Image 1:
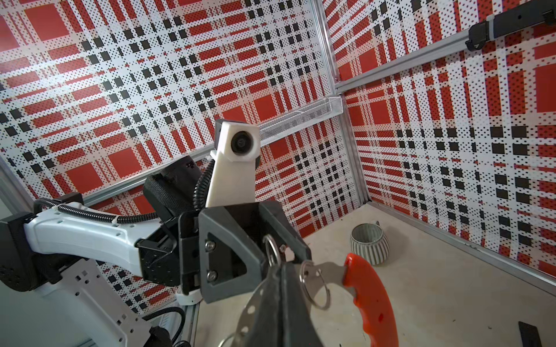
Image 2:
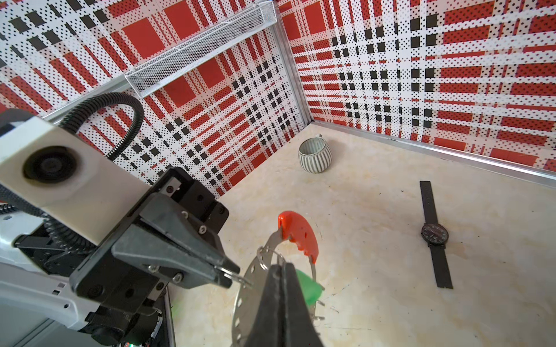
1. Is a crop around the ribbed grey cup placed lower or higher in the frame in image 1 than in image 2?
Lower.
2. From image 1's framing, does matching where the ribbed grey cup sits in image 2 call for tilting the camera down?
Yes.
